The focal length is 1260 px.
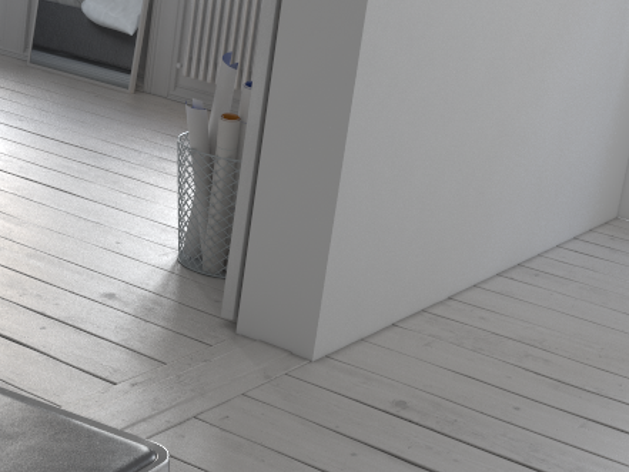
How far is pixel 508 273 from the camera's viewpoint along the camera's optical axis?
13.1 feet

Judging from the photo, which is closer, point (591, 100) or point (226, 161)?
point (226, 161)

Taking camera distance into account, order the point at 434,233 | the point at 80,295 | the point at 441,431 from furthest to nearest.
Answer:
the point at 434,233 > the point at 80,295 > the point at 441,431

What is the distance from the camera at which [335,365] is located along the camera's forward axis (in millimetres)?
3039

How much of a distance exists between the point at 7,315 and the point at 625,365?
1579 mm

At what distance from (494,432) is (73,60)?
3.89 meters

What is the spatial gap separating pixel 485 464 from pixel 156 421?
0.68 meters

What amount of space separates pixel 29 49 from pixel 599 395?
164 inches

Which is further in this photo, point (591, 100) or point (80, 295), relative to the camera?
point (591, 100)

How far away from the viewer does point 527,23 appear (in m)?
3.64

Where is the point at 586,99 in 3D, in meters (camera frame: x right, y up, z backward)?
(0.92, 0.47, -4.28)

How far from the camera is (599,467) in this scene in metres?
2.71

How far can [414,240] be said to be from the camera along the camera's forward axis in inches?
132

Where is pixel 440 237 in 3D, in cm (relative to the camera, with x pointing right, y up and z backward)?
(35, 0, -351)

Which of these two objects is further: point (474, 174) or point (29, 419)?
point (474, 174)

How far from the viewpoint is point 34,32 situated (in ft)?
20.4

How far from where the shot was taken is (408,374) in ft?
10.0

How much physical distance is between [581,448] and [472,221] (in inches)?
40.8

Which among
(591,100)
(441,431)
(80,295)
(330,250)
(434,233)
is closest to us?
(441,431)

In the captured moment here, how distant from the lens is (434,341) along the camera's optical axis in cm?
329

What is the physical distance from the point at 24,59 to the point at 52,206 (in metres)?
2.64

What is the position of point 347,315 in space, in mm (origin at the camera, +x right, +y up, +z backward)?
(81, -196, -3139)

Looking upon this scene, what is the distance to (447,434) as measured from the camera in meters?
2.76
